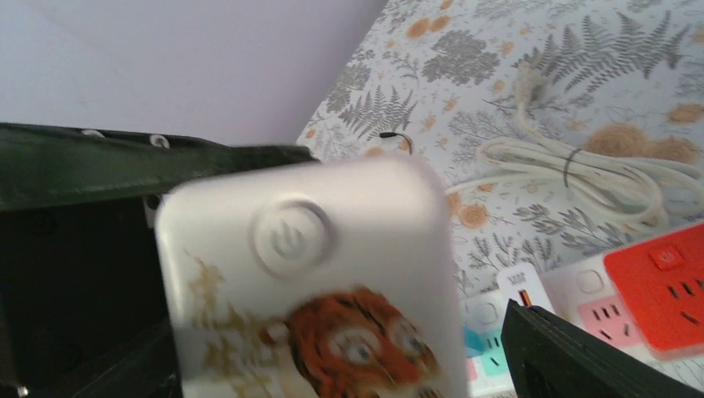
Query: How far from the camera would you say the rounded white plastic power cube at (308, 274) is, in cm?
Result: 6.2 centimetres or so.
Query: closer to camera: pixel (266, 352) or pixel (573, 157)?
Result: Pixel (266, 352) is closest.
Query: Please determine whether pixel (450, 292) is closer to the camera than pixel (32, 74). Answer yes or no.
Result: Yes.
Query: Where along the depth axis is pixel (41, 289), counting from the camera, in cm?
Result: It's 9.4 centimetres away.
